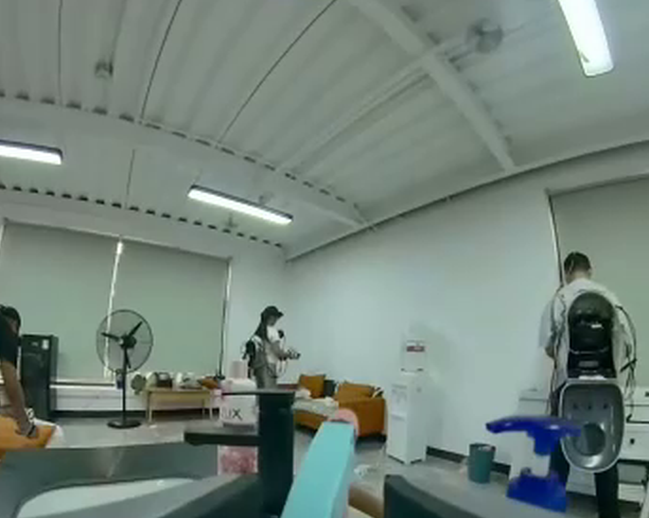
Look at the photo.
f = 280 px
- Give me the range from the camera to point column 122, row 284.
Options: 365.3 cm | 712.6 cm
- 365.3 cm
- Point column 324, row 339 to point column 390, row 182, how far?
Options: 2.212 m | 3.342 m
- 2.212 m
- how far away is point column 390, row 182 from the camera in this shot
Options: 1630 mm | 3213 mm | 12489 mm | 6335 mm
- 3213 mm
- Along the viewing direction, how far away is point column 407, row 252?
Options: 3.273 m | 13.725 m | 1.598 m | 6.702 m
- 3.273 m
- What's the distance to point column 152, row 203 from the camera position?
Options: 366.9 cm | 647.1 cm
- 366.9 cm
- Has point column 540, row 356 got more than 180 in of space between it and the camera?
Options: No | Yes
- No
